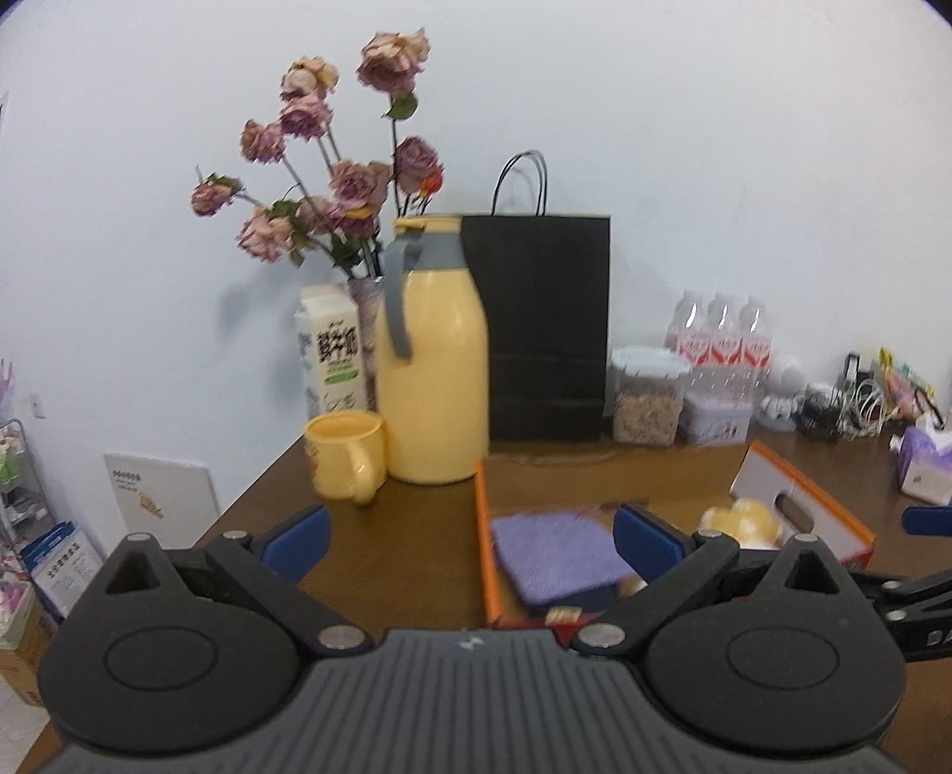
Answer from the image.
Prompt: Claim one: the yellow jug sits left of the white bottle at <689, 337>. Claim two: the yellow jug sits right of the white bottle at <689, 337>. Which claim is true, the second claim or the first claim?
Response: the first claim

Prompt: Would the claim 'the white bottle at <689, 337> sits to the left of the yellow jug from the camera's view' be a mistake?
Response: yes

